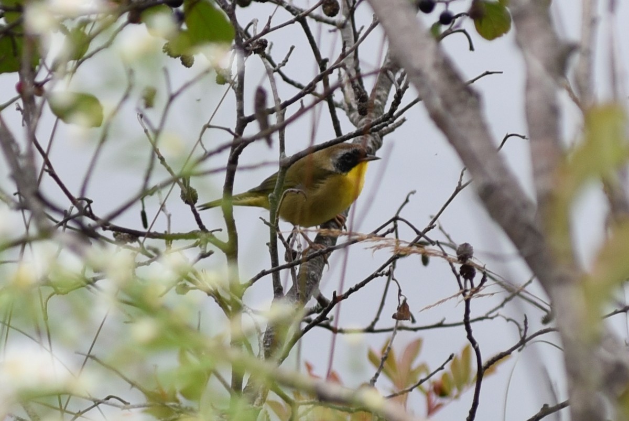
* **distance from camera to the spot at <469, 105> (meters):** 0.270
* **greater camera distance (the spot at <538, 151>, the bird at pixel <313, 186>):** bird at pixel <313, 186>
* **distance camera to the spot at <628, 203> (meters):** 0.268
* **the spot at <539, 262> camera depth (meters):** 0.262
